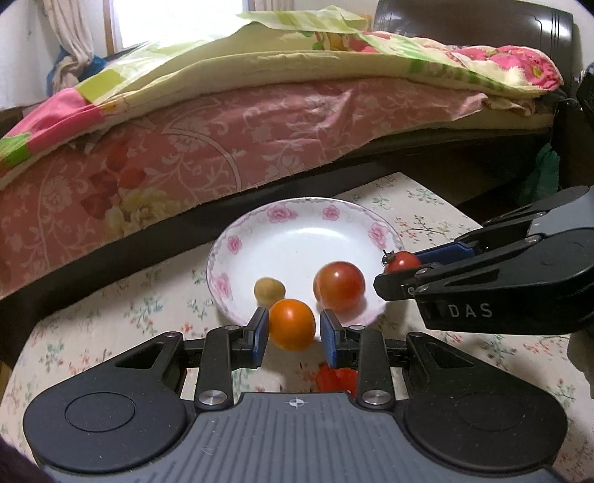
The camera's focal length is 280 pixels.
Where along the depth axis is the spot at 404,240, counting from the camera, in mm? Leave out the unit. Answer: 289
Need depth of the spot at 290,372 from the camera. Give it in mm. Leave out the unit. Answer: 191
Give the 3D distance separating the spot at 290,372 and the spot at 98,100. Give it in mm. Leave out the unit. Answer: 301
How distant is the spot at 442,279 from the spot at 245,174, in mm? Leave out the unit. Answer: 227
